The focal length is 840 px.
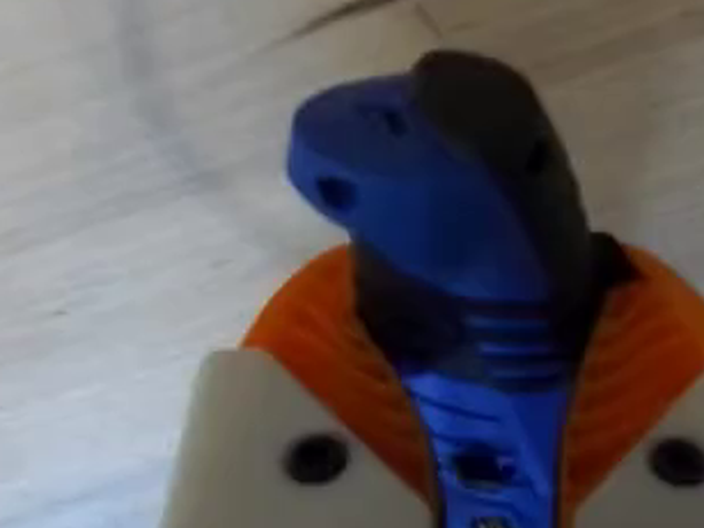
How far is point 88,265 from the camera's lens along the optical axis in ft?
0.836

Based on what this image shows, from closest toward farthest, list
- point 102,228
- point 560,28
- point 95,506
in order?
1. point 560,28
2. point 102,228
3. point 95,506

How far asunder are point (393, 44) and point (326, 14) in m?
0.018

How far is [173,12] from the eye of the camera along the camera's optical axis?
22.2 centimetres

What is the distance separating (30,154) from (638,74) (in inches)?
6.47

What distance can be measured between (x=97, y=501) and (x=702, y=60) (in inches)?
9.04

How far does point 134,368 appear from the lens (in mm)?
266

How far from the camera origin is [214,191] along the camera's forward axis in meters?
0.240

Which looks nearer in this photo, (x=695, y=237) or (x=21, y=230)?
(x=695, y=237)

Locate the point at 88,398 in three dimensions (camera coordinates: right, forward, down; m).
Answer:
(-0.079, 0.273, 0.041)

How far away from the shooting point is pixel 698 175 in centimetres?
21.9

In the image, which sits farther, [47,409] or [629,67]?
[47,409]

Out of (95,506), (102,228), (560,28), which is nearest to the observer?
(560,28)

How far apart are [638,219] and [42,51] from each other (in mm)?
164

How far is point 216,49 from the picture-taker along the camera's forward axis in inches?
8.81

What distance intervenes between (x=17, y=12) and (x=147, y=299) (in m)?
0.083

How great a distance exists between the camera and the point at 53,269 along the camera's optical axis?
0.841 feet

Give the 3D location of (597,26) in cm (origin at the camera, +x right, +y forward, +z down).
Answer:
(6.2, 20.7, -6.1)

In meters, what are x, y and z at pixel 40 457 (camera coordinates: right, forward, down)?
(-0.096, 0.284, 0.061)

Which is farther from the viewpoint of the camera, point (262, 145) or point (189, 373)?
point (189, 373)

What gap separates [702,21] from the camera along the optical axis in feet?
0.665

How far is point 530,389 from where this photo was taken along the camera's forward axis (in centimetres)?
16.6
